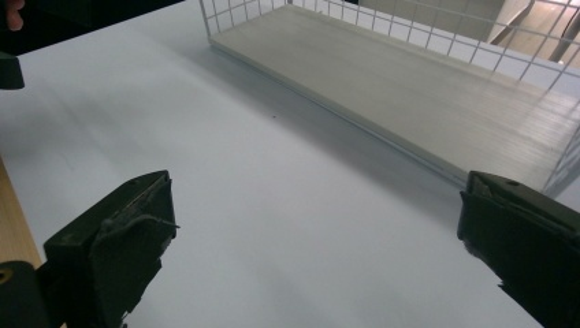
What's the distance to the point at (155, 44) from the camera position?
A: 21.0 cm B: 42.2 cm
B
For the point at (558, 241) and the point at (151, 62), whose distance to the camera is larger?
A: the point at (558, 241) B: the point at (151, 62)
B
What is the distance between the camera and the point at (308, 15)?
A: 64.9 cm B: 99.5 cm C: 42.3 cm D: 152.6 cm
C
How far is the point at (144, 161) from where the picture was taken?
A: 26.6 cm B: 74.6 cm C: 44.6 cm
A
What's the range from the camera to the point at (71, 144)?
A: 28.6 cm B: 48.1 cm C: 80.7 cm
A
From the point at (151, 62), how far is the point at (558, 241)?
A: 43.1 cm B: 28.9 cm
A
Tell me the distance from the viewpoint to the point at (320, 110).
A: 212.7 cm B: 30.3 cm C: 111.1 cm D: 58.0 cm
B
